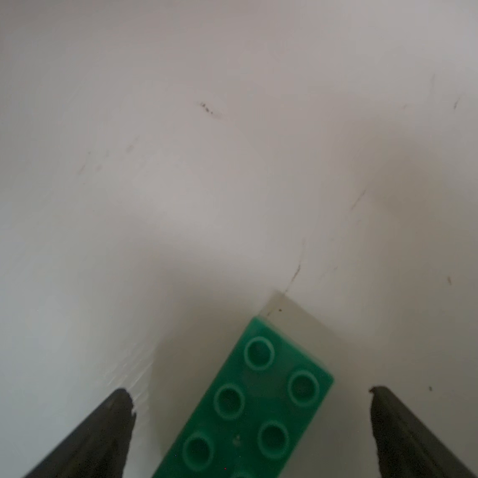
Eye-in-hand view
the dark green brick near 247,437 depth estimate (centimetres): 9
